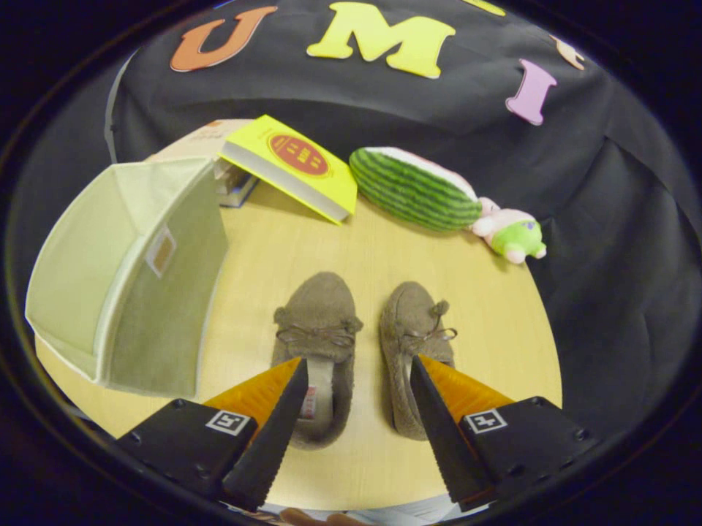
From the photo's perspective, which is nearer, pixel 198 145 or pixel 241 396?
pixel 241 396

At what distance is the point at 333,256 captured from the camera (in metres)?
0.388

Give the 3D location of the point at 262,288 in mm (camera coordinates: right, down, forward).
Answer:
(-121, 39, 306)

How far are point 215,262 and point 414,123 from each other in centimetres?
63.8

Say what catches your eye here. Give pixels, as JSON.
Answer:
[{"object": "closed fabric storage box", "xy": [131, 278]}]

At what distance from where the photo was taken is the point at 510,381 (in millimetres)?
274

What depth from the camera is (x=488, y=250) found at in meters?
0.530

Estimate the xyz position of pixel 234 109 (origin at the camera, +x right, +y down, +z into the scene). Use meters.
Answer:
(-0.350, -0.525, 0.478)

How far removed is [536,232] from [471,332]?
32.7cm

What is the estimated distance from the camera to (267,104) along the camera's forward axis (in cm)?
48.2

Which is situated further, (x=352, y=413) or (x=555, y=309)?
(x=555, y=309)

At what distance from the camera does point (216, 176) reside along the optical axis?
1.054 ft

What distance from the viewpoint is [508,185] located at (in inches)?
26.47

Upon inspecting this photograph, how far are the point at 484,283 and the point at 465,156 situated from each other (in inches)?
18.92

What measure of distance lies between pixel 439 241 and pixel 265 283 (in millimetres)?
373

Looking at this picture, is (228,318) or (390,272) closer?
(228,318)

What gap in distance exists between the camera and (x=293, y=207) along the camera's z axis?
45.8 centimetres

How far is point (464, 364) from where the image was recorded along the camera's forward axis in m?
0.287
